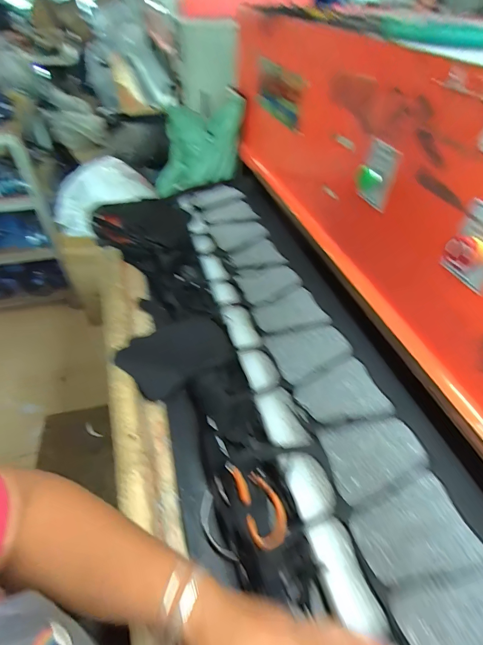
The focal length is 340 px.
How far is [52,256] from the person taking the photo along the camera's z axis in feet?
5.72

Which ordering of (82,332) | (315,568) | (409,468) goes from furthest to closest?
(82,332), (409,468), (315,568)

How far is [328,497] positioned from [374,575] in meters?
0.09

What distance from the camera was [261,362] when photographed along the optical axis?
1.886 ft

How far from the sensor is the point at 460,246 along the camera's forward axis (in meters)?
0.39

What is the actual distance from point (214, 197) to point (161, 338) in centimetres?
55.4

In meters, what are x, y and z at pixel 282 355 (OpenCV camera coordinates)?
(0.071, 0.058, 0.588)

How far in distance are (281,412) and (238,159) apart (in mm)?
904

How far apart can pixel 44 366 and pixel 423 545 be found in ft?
6.95

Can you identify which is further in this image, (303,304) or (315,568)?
(303,304)

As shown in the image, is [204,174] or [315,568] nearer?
[315,568]

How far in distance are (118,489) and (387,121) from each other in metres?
0.64

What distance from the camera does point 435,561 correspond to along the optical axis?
0.38 metres

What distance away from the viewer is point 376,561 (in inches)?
14.96

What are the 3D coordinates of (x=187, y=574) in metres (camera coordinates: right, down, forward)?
(-0.044, 0.205, 0.274)

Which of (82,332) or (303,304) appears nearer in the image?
(303,304)

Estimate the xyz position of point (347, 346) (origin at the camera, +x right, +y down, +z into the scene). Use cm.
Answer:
(18.5, 4.3, 59.7)

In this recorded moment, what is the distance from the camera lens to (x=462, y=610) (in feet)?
1.16

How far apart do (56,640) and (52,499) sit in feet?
0.36

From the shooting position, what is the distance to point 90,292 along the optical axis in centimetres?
192.0

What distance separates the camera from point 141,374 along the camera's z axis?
53.9 cm

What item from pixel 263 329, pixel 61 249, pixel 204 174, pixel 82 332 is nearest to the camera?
pixel 263 329

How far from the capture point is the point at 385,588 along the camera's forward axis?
1.186 feet
